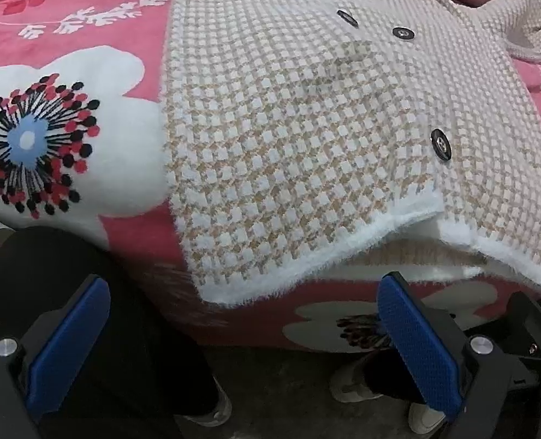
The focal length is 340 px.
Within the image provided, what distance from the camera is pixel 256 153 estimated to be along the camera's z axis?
0.214m

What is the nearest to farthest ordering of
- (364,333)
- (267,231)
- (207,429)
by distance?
(267,231) → (364,333) → (207,429)

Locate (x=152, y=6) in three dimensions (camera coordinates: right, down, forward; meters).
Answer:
(-0.129, -0.235, 0.302)

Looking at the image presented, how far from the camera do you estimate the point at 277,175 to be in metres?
0.215

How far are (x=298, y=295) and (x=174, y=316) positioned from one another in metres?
0.171

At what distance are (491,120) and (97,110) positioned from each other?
36.8 centimetres

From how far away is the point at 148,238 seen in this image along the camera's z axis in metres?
0.238

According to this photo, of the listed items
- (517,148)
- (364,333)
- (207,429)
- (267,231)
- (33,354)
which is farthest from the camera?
(207,429)

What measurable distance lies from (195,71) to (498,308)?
1.224ft

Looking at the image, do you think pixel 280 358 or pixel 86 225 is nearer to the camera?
pixel 86 225

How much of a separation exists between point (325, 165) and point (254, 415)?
0.538m

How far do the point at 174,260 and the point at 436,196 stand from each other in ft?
0.623

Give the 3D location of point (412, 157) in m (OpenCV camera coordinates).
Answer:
(0.093, -0.038, 0.202)

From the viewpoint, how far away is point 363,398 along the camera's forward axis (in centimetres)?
55.2

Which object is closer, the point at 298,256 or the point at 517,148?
the point at 298,256

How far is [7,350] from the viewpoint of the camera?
0.201ft

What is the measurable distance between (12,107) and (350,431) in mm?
743

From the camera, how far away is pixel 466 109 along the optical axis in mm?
280

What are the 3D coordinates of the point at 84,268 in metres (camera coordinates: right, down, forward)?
(-0.133, 0.038, 0.215)

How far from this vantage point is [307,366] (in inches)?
24.62

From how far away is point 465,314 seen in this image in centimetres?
30.6

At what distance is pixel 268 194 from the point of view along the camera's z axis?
8.43 inches

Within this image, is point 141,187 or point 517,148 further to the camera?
point 517,148
